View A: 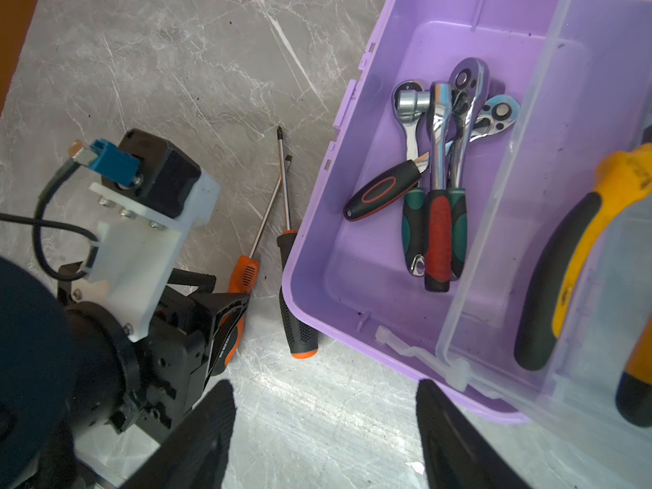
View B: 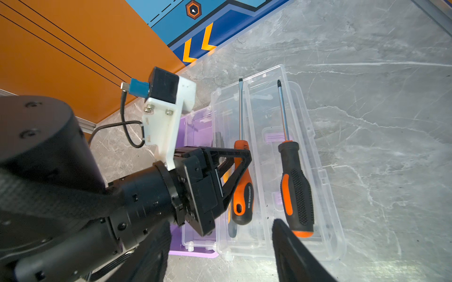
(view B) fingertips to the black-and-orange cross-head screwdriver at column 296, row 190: 11 cm
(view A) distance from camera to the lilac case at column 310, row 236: 19 cm
